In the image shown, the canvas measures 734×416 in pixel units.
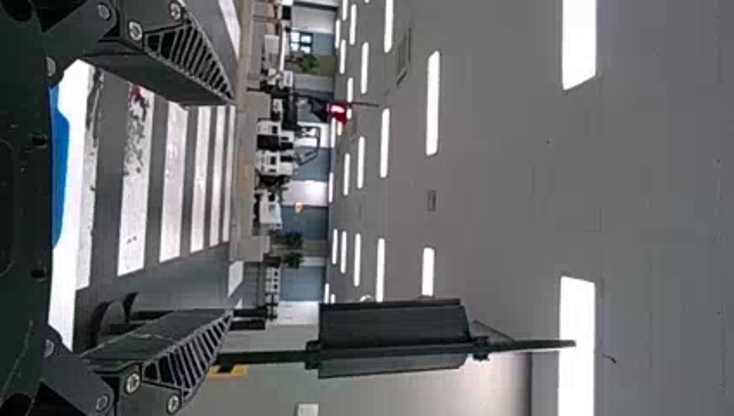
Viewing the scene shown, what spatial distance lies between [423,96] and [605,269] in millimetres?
3427

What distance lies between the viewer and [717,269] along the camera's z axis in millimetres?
1479

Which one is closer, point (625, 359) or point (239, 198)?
point (625, 359)

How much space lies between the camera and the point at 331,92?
36.956 feet

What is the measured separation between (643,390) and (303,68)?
10.972 m

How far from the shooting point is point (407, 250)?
525.7 centimetres

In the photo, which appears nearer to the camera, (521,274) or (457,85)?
(521,274)

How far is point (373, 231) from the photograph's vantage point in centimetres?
734.7

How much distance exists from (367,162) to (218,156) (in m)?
3.512

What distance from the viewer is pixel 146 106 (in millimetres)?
2581

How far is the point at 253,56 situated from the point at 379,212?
3831 mm

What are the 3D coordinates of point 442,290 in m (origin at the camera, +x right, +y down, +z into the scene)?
(0.810, 0.919, 4.084)

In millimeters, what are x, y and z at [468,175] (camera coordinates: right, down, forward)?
(964, -289, 3605)

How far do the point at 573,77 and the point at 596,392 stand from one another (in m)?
1.822

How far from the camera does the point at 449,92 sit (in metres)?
4.090

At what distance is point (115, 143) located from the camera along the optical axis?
2145 millimetres

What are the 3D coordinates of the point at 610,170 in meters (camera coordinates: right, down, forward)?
(1.303, -0.190, 2.002)

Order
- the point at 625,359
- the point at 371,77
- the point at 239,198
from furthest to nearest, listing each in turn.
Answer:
the point at 371,77, the point at 239,198, the point at 625,359

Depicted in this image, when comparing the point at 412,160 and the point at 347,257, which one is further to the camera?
the point at 347,257

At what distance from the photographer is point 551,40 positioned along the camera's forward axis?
8.225ft

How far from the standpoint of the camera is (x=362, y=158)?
27.317ft

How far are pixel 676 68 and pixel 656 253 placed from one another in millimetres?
846

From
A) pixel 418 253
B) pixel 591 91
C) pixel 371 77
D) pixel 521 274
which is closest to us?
pixel 591 91
